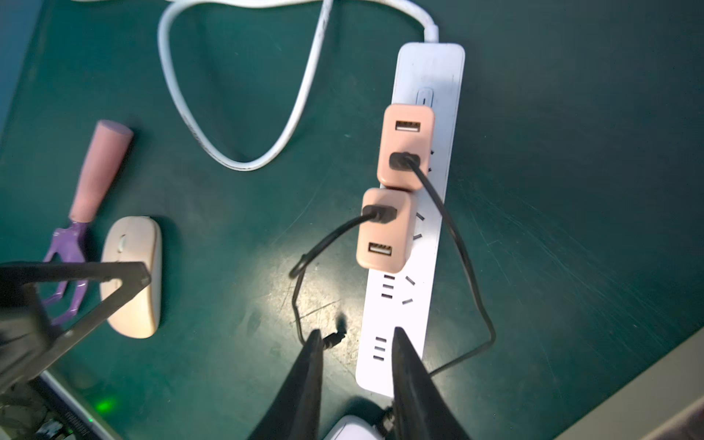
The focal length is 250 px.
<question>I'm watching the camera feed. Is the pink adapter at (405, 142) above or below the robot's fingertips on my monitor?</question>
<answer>above</answer>
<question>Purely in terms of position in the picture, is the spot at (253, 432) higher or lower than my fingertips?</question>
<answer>lower</answer>
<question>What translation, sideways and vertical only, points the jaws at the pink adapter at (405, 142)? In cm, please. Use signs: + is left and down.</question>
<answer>[-2.2, -5.9]</answer>
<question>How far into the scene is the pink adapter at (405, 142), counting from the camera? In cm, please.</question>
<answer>12.7</answer>
